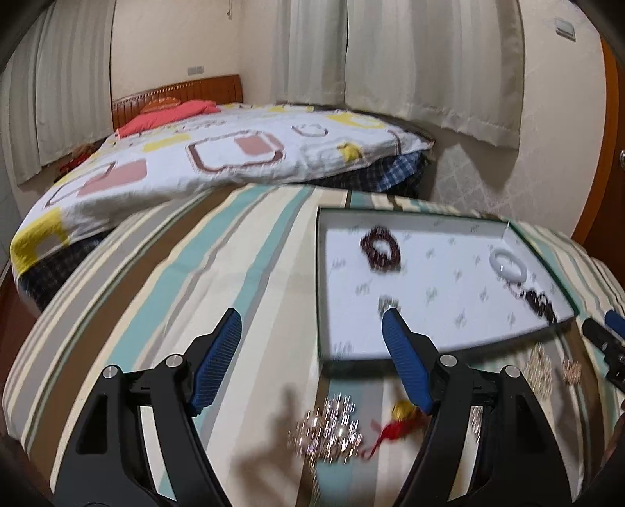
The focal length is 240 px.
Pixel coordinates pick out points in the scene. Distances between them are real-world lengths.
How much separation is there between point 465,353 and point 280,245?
23.2 cm

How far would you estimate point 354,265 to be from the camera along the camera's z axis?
10.48 inches

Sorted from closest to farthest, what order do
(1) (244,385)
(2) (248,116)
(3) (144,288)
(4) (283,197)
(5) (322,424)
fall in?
(5) (322,424)
(1) (244,385)
(3) (144,288)
(4) (283,197)
(2) (248,116)

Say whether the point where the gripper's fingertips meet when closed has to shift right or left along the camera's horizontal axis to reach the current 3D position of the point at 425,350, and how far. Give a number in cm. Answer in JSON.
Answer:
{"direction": "right", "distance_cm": 4.2}

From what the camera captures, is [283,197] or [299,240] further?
[283,197]

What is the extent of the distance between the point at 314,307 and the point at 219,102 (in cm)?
256.3

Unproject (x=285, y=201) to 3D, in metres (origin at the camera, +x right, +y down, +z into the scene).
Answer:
(-0.046, -0.086, 0.401)

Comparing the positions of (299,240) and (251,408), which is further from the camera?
(299,240)

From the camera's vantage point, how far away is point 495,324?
192mm

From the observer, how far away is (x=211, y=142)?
0.60 metres

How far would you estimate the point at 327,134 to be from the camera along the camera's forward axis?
730mm

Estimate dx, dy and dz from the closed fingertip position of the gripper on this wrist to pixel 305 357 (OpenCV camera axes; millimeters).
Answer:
(-6, 49, 48)

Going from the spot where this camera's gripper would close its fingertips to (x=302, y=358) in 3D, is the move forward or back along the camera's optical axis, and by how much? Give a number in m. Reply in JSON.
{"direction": "forward", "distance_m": 0.047}

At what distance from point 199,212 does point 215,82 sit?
2375 millimetres

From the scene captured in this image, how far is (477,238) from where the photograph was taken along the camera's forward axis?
0.32 m

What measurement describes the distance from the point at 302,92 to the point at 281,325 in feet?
4.65

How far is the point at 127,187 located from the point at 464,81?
1.08m

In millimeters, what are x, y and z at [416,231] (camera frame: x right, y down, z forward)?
(149, -29, 322)

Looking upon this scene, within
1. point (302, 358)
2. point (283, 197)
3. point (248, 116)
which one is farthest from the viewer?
point (248, 116)

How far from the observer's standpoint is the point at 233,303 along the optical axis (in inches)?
8.63

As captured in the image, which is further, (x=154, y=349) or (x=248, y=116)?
(x=248, y=116)

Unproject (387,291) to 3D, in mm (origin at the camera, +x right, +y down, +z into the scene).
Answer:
(76, 40, 235)

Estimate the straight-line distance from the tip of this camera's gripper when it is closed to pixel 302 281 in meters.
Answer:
0.12

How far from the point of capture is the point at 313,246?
0.967ft

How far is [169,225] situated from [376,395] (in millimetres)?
367

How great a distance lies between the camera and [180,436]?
40 mm

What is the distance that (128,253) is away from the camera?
277mm
